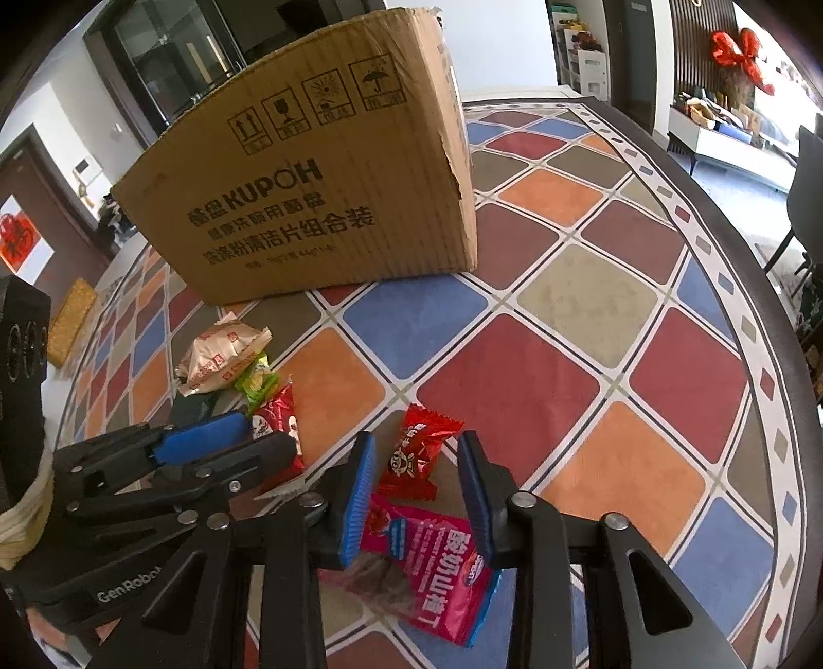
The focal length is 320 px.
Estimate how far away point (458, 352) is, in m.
0.16
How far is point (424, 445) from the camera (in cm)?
12.8
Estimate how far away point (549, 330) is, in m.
0.15
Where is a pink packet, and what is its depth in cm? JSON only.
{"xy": [421, 570], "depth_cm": 9.9}
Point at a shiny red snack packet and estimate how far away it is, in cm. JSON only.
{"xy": [424, 430], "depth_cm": 13.1}
